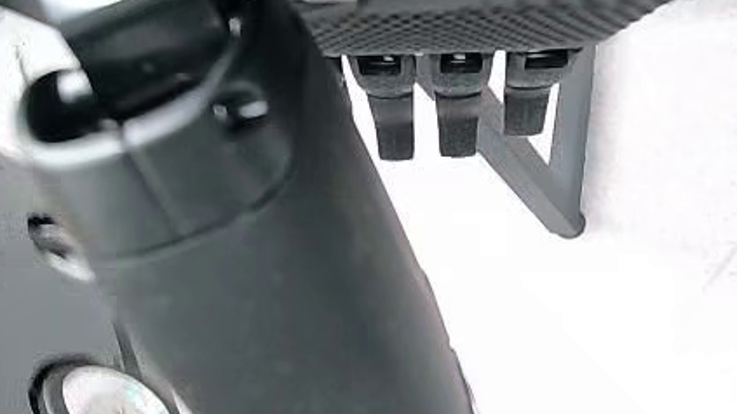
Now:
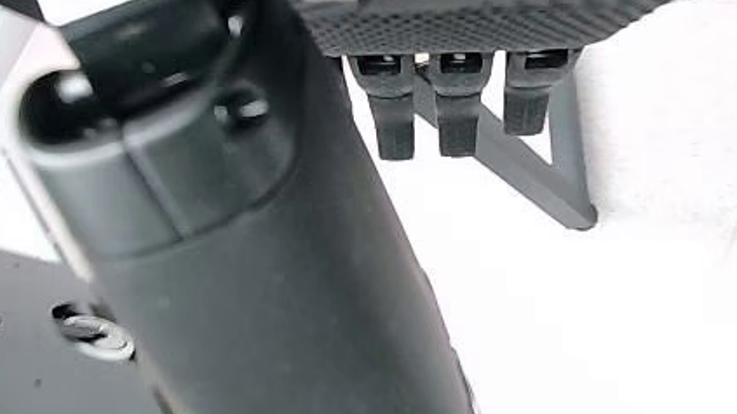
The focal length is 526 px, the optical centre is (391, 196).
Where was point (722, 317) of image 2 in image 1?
[688, 351]
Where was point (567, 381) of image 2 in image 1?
[519, 385]
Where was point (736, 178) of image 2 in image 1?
[734, 213]
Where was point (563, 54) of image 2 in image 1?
on the gripper
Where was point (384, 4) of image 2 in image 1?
on the gripper
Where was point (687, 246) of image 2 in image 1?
[669, 273]
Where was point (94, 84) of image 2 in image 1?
on the gripper
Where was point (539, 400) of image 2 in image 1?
[487, 399]
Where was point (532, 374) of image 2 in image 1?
[486, 372]
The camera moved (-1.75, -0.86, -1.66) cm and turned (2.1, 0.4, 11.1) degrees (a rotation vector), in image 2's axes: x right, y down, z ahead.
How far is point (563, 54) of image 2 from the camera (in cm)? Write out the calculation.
In image 1: it moves with the camera, so can't triangulate
Depth ≈ 12.9 cm
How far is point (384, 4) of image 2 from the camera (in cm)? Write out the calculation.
In image 1: it moves with the camera, so can't triangulate
Depth ≈ 7.2 cm
